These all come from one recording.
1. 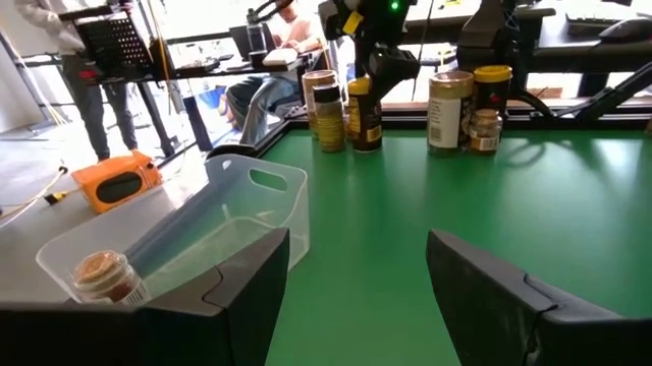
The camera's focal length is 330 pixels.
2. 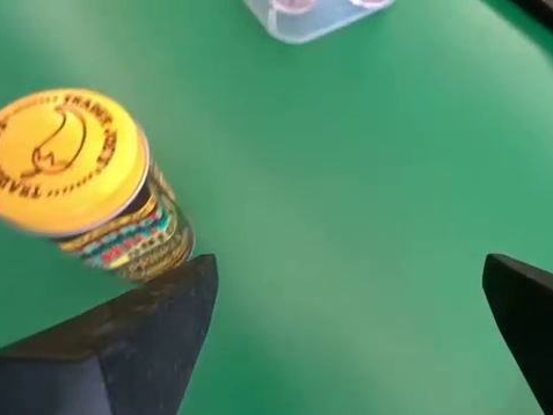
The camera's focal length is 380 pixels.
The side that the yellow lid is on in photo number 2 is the left.
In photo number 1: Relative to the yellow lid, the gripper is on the left.
